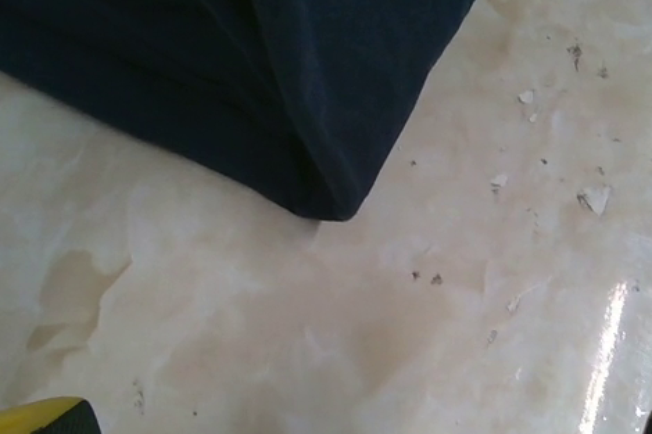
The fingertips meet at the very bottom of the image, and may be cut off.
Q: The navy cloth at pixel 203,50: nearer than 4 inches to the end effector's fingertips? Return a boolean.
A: False
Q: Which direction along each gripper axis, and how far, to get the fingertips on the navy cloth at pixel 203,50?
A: Left by 2.8 inches; up by 1.6 inches; forward by 6.6 inches
